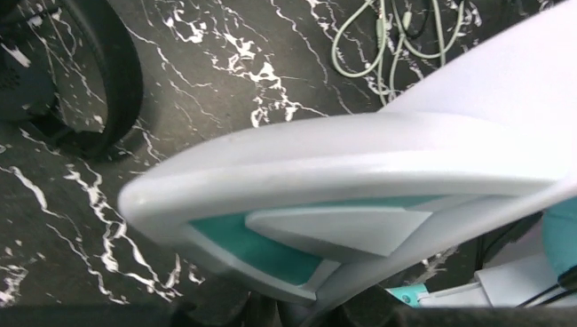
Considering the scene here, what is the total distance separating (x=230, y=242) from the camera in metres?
0.063

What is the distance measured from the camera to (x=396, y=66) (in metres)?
0.471

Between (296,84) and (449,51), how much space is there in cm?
20.8

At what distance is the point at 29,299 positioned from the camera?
381mm

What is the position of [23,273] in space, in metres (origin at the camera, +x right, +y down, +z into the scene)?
(-0.262, 0.109, 0.380)

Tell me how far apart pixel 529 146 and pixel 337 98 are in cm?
40.9

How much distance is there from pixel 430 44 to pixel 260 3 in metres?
0.215

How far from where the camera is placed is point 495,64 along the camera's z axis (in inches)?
2.43

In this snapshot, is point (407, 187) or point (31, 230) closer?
point (407, 187)

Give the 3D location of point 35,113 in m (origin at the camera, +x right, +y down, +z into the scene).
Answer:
(-0.229, -0.045, 0.356)

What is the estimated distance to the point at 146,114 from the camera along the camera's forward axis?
0.408 metres

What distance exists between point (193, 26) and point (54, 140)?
0.180 metres

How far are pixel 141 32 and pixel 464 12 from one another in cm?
39.2

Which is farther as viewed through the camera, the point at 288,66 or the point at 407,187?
the point at 288,66

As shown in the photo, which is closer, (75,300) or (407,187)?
(407,187)

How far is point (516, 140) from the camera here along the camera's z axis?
0.173ft

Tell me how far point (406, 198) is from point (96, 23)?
0.288 meters

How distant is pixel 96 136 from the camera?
0.358 meters

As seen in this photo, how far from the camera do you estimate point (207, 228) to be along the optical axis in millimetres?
60

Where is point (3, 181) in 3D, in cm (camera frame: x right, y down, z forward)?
(-27.6, 1.8, 37.8)

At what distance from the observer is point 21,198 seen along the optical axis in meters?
0.381
